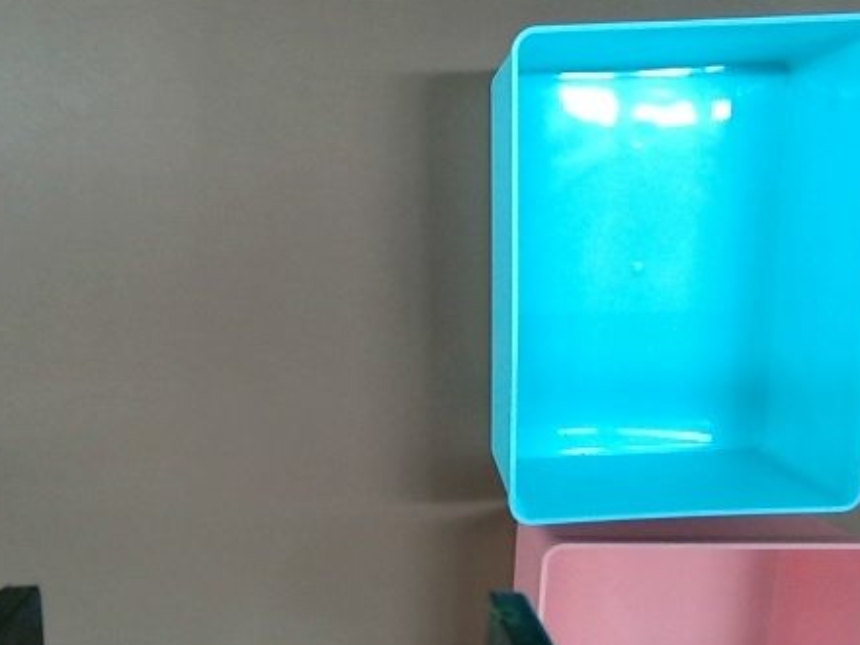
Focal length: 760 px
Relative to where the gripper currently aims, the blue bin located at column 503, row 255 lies 13.8 centimeters to the right and 7.2 centimeters up.
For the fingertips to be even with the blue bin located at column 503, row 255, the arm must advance 35.9 centimeters.
